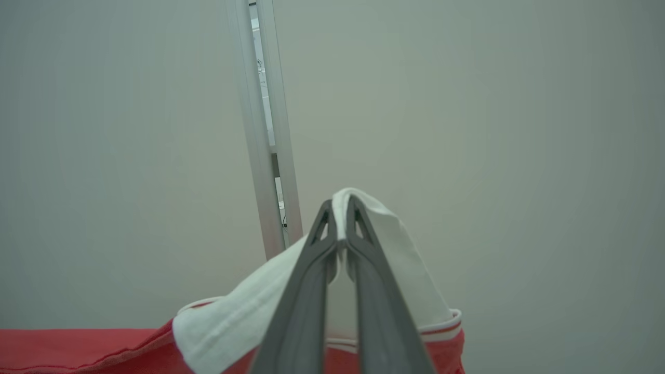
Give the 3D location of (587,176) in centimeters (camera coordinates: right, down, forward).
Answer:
(42.4, -1.6, 40.8)

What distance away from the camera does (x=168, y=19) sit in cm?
48.5

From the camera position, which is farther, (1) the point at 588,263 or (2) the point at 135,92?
(2) the point at 135,92

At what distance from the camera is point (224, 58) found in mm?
477

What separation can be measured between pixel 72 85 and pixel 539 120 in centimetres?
91.6

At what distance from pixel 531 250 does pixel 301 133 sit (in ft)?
1.48

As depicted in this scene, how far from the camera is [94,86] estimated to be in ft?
1.71

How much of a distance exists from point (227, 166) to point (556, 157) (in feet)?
1.91

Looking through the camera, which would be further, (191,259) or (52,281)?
(52,281)

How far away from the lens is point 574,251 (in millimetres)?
421

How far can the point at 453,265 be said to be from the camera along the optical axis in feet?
1.48

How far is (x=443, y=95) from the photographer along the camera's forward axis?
0.43 m

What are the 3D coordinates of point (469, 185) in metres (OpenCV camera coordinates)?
(0.237, 0.000, 0.437)

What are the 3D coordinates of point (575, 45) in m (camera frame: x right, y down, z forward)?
(0.393, -0.227, 0.391)

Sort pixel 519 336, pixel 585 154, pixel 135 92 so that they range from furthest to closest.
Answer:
pixel 135 92
pixel 519 336
pixel 585 154

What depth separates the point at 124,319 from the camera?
56.7 centimetres

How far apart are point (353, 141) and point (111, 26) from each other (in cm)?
55.3

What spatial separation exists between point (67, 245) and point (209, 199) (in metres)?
0.40

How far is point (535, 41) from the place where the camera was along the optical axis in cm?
40.0

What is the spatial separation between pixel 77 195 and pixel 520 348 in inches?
37.78

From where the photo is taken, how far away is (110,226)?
1.803 ft

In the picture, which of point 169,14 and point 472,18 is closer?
point 472,18

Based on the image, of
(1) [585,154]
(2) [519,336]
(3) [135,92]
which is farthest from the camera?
(3) [135,92]
